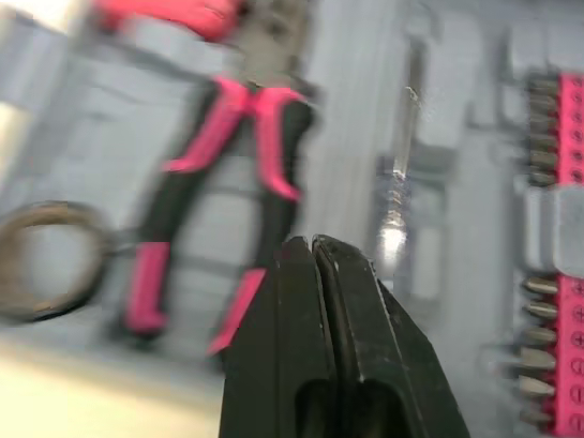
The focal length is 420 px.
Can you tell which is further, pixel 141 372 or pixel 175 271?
pixel 175 271

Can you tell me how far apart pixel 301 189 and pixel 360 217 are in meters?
0.023

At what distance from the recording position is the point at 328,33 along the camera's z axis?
16.7cm

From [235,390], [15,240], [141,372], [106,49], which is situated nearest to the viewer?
[235,390]

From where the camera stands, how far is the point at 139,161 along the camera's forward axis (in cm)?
15.1

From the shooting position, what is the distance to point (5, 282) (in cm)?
13.9

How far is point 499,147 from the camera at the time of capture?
160 mm

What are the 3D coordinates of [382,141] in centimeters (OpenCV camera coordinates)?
(3.1, -2.7, 14.8)

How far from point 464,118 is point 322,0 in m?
0.077

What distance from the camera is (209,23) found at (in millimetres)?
169

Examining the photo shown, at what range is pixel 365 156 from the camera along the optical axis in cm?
14.4

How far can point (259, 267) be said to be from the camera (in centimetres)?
13.4

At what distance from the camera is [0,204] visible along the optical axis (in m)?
0.147

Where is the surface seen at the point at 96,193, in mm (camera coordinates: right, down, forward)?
(-74, -10, 156)

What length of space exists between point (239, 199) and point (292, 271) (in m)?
0.083

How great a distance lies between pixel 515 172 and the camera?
0.507 feet

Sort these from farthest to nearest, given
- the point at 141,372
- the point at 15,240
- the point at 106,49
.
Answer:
1. the point at 106,49
2. the point at 15,240
3. the point at 141,372

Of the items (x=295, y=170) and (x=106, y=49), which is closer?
(x=295, y=170)

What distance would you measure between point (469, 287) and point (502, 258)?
0.052 ft

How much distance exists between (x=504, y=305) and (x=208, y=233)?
0.101 m

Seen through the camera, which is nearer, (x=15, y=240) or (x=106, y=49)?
(x=15, y=240)

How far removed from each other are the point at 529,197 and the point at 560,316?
0.039 m

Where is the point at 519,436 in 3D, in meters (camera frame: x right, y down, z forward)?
(0.063, 0.060, 0.119)
